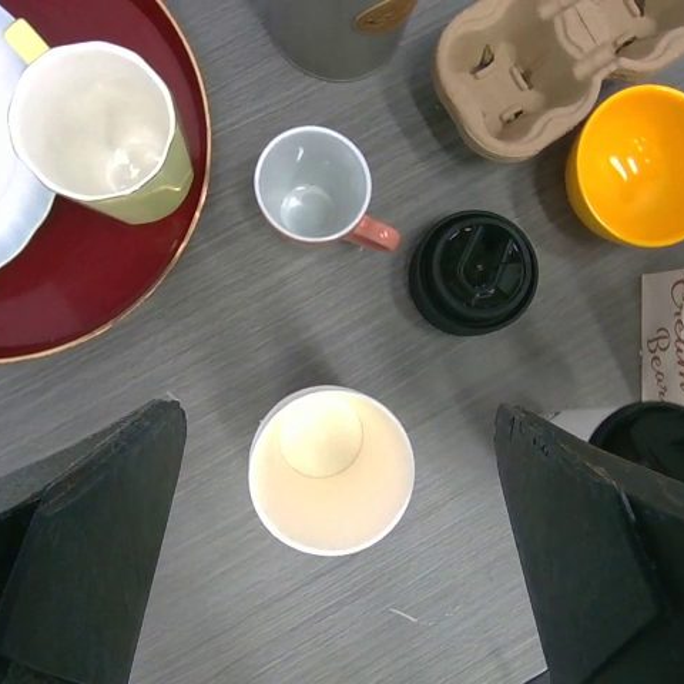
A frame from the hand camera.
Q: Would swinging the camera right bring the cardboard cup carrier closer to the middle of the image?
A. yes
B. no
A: A
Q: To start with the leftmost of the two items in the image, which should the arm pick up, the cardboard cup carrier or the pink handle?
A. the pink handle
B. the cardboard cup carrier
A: A
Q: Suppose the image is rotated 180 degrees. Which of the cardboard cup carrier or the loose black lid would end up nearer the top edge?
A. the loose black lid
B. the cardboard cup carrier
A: A
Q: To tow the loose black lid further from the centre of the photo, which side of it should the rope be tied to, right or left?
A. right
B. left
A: A
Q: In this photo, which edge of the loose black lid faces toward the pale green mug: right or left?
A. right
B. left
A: B
